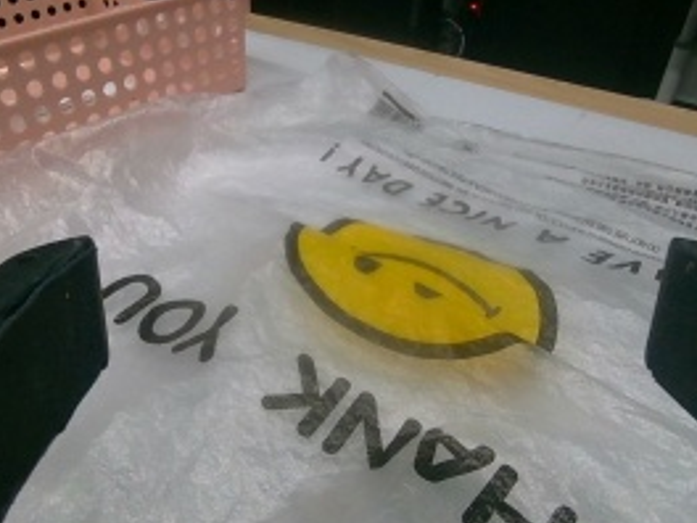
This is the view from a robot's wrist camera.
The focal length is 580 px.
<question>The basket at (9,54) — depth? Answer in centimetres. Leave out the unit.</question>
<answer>28</answer>
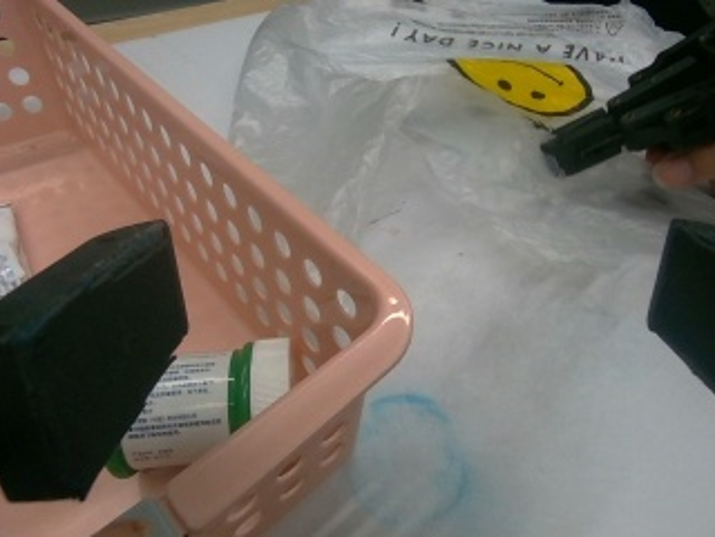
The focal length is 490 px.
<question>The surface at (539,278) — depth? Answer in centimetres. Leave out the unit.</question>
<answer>24</answer>
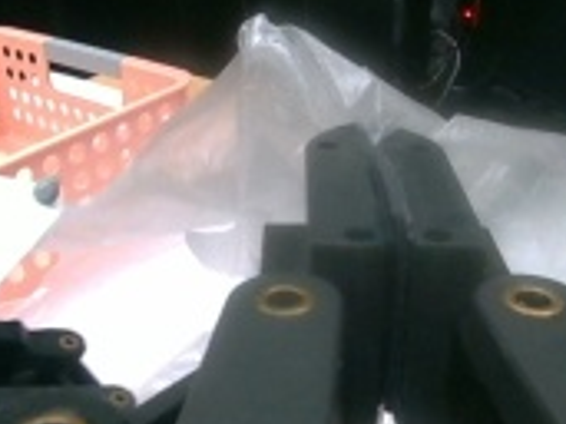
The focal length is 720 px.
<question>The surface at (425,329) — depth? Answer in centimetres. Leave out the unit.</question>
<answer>8</answer>
